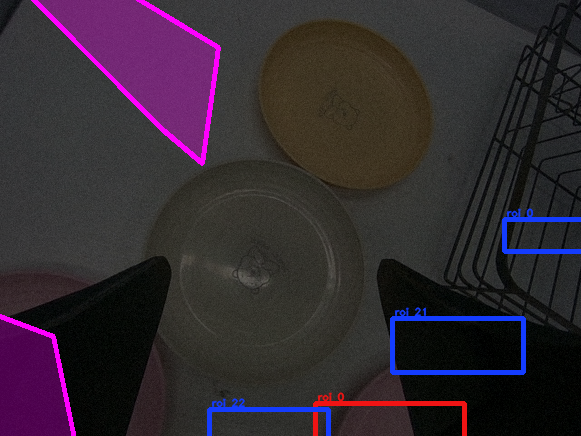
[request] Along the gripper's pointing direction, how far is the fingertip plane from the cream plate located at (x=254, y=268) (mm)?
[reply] 94mm.
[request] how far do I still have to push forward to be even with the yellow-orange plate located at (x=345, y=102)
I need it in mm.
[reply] 276mm.
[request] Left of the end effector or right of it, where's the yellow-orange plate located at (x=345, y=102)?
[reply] Right.
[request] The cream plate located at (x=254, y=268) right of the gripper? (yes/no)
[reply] No.
